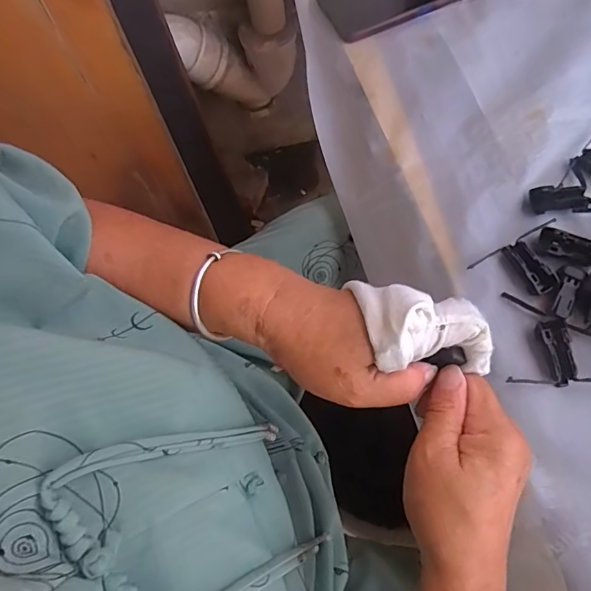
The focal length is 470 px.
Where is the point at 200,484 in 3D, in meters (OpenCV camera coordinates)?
(-0.047, 0.095, 0.240)

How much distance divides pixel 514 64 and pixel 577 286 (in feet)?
0.768

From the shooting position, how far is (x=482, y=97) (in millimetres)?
428

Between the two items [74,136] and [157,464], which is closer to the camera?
[157,464]

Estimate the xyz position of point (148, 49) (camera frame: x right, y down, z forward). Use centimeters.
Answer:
(-18.7, -31.7, 64.6)

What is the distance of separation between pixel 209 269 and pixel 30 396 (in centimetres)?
11.3

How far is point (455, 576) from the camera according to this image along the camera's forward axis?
0.220 meters

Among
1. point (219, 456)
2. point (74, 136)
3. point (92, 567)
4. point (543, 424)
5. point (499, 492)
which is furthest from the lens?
point (74, 136)

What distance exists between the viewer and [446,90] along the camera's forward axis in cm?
44.1

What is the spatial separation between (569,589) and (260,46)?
2.283ft

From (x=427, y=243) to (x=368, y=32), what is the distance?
0.788 ft

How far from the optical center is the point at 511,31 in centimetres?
45.3

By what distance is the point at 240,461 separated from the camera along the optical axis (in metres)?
0.275

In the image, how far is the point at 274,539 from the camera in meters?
0.264

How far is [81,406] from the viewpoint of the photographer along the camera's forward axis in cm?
22.0

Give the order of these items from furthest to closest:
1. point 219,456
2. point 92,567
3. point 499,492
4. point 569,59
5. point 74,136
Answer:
point 74,136, point 569,59, point 219,456, point 499,492, point 92,567

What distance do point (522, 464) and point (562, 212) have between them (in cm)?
23.3

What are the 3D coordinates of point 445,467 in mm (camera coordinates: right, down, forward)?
(78, 88, 233)

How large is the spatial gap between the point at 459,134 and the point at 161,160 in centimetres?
45.1

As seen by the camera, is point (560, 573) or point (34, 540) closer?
point (34, 540)

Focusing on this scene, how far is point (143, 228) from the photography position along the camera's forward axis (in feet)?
1.020

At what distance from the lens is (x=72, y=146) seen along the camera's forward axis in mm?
684
